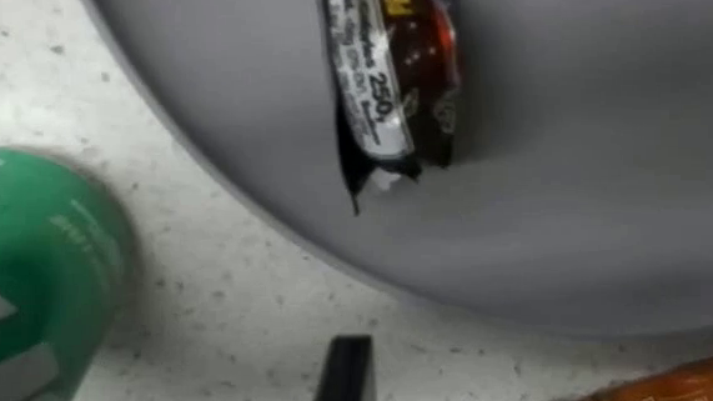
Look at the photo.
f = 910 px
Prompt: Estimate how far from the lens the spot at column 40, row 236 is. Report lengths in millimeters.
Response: 201 mm

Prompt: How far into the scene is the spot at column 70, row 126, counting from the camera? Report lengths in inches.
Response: 9.1 in

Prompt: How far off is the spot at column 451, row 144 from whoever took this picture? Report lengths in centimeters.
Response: 20.8 cm

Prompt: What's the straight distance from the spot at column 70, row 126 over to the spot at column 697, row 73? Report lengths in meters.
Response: 0.153 m

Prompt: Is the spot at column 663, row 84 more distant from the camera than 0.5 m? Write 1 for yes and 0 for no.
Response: 0

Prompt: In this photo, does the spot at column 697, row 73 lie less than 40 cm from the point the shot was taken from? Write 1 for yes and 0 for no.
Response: 1

